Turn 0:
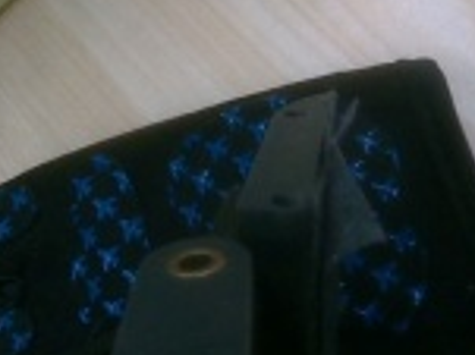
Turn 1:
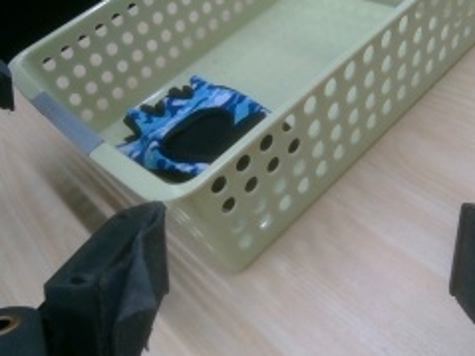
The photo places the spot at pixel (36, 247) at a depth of 30.5 cm.
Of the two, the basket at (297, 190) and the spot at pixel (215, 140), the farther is the spot at pixel (215, 140).
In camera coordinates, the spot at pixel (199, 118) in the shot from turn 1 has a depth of 30.4 cm.
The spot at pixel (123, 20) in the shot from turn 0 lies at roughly 16.7 cm from the camera.
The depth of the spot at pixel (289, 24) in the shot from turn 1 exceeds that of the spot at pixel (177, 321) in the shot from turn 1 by 16.1 cm.
